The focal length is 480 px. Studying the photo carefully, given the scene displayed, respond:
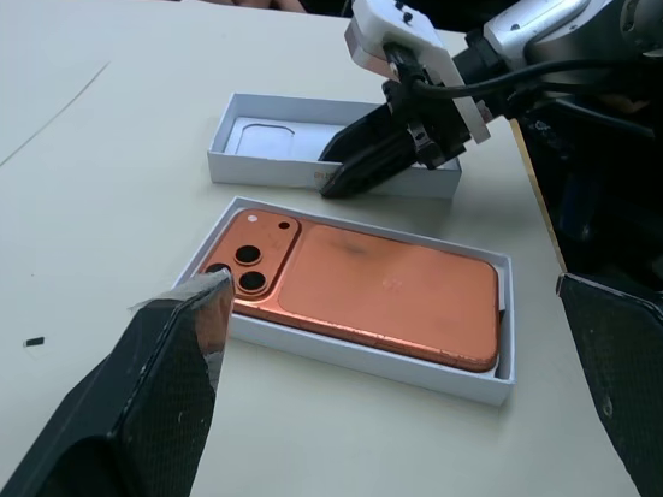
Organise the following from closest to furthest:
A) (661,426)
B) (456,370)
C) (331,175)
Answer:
(661,426)
(456,370)
(331,175)

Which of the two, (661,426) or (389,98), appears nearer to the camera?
(661,426)

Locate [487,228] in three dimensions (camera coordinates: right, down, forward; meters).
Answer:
(0.114, -0.015, 0.341)

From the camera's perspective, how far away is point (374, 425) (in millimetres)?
222

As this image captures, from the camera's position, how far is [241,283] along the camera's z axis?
10.18 inches

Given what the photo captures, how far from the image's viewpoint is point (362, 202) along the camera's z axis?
1.156 ft

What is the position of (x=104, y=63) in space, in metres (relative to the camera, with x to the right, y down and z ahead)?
(-0.236, -0.193, 0.496)

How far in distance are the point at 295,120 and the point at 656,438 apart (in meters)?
0.39

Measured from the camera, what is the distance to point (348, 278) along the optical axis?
0.27 meters

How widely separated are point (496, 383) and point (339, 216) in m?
0.16

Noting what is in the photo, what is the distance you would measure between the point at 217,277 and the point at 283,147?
31.2 cm

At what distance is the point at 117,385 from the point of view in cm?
6.2

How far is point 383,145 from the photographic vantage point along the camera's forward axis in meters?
0.32

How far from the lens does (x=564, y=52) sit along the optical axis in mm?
274

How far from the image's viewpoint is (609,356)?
0.08 metres

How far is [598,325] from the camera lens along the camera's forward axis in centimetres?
8.6

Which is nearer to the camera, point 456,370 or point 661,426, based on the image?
point 661,426

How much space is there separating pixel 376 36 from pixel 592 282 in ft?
0.72

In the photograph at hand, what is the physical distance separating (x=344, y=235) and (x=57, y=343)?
0.551 ft

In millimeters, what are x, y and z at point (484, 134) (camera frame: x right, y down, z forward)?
(100, -75, 307)

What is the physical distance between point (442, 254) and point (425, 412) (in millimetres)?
100

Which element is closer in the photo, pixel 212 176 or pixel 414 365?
pixel 414 365

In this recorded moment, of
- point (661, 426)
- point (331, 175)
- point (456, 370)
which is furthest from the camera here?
point (331, 175)
